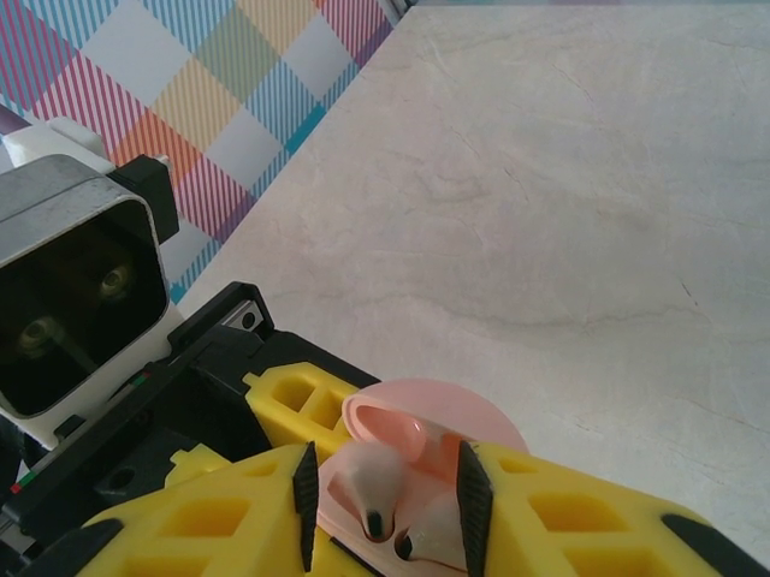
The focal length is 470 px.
<question>Where do I need to move, side to side and up and down, to be pointing at the pale earbud near (434, 535)? In centimeters, please.</question>
<answer>The sideways and vertical offset from the gripper's axis to the pale earbud near (434, 535) is 0.9 centimetres right and 1.1 centimetres down.</answer>
